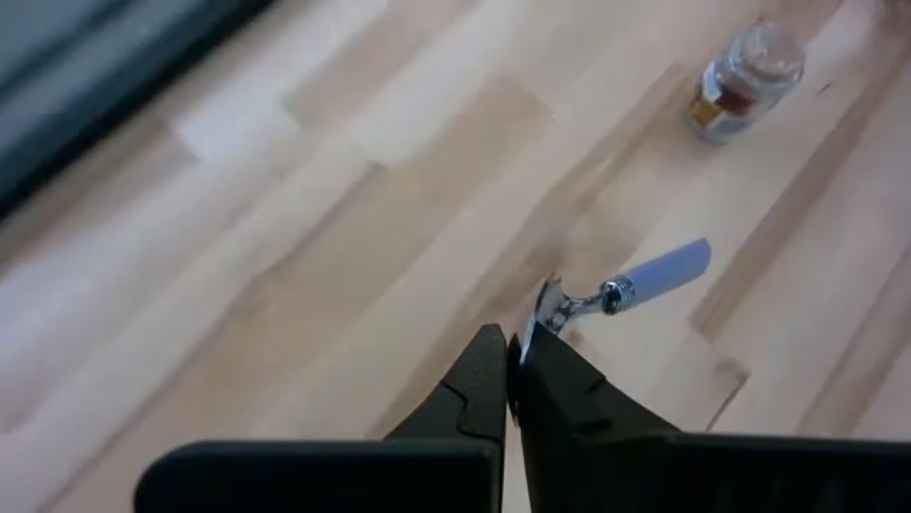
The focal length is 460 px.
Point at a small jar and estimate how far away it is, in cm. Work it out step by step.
Pixel: (755, 73)
Edges: (720, 55), (769, 109)
Size in the image = sqrt((769 - 720)**2 + (109 - 55)**2) = 73 px
Actual size ~ 3.9 cm
Distance = focal length * actual size / size in the image = 460 * 3.9 / 73 = 24.6 cm
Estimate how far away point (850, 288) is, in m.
0.259
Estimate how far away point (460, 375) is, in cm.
7.7
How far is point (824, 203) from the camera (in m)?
0.271
